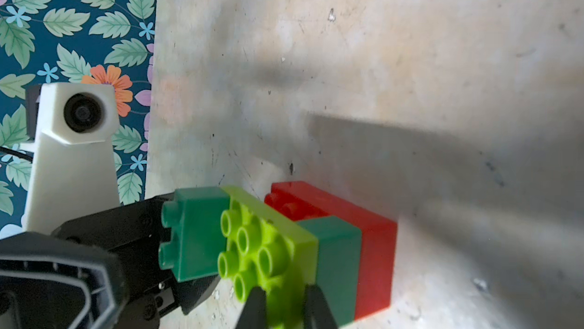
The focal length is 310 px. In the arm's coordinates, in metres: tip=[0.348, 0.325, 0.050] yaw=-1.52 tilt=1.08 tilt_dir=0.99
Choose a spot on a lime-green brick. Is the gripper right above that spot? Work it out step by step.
Lime-green brick: pixel (265, 254)
Going straight down, the gripper lands at: (369, 275)
Error right in the image ≈ 0.009 m, after correcting for the viewing angle (in raw pixels, the point is left of the landing spot)
Error up in the image ≈ 0.017 m
Image right, in the arm's axes = (cos(yaw), sin(yaw)) = (cos(-1.52), sin(-1.52)) = (0.051, -0.999)
Image up, in the arm's axes = (-sin(yaw), cos(yaw)) = (0.999, 0.051)
Move = error right × image right + error up × image up = 0.009 × (0.051, -0.999) + 0.017 × (0.999, 0.051) = (0.017, -0.008) m
Target = tip + move = (0.348, 0.325) + (0.017, -0.008) = (0.365, 0.317) m
Distance to move = √(0.017² + (-0.008)²) = 0.019 m
Lined up (within 0.02 m)? 0.019 < 0.02, so yes
